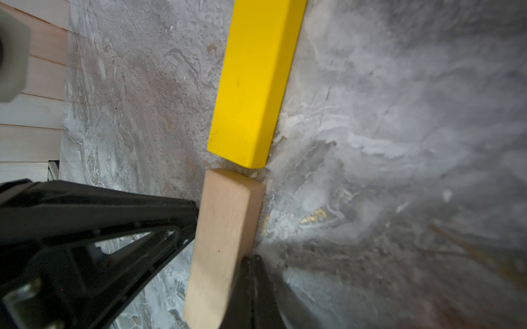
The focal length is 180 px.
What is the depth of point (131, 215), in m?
0.087
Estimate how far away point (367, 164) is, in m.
0.068
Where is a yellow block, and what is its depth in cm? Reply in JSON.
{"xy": [266, 22], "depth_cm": 7.4}
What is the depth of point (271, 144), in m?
0.091
